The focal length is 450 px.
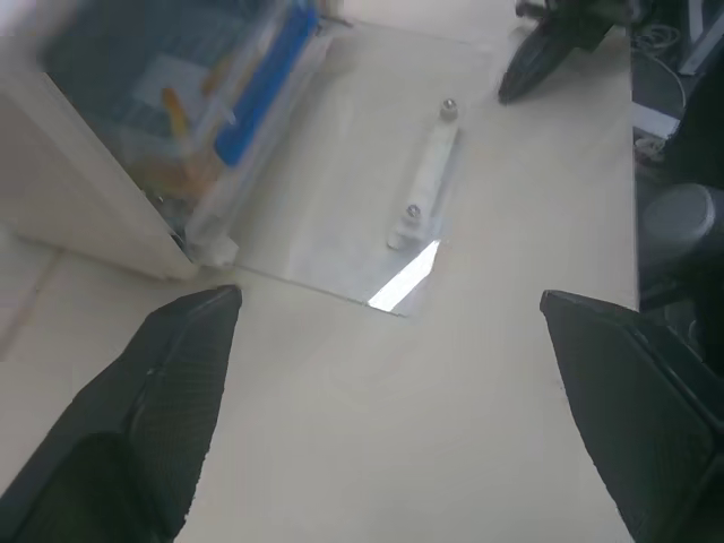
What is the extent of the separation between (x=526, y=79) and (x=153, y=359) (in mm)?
356

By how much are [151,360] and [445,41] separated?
391 mm

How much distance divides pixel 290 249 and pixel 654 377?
258mm

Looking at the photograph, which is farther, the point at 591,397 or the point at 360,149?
the point at 360,149

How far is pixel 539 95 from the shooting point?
0.341 meters

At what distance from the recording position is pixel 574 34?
0.330 meters

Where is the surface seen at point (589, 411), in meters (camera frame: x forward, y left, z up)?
(0.082, -0.042, -0.026)

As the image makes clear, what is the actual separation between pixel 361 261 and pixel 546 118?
0.588ft

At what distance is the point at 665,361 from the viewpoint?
6.6 centimetres

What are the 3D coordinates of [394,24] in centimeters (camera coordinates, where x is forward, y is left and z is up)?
(39.3, -2.9, 22.2)

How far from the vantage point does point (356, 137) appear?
339 mm

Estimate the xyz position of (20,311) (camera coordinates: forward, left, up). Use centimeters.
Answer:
(30.5, 23.6, -2.7)

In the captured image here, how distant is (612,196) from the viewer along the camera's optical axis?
0.298 metres

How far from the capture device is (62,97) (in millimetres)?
160

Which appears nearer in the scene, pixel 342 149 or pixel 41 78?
pixel 41 78

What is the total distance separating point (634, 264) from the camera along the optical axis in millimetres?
275

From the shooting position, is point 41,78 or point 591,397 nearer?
point 591,397

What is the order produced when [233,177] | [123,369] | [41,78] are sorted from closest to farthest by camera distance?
[123,369] → [41,78] → [233,177]

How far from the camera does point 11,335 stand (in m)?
0.298

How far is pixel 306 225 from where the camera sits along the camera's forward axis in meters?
0.311

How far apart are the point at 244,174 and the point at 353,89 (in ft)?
0.410

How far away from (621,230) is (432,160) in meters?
0.134

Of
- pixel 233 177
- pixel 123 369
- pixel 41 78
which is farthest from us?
pixel 233 177
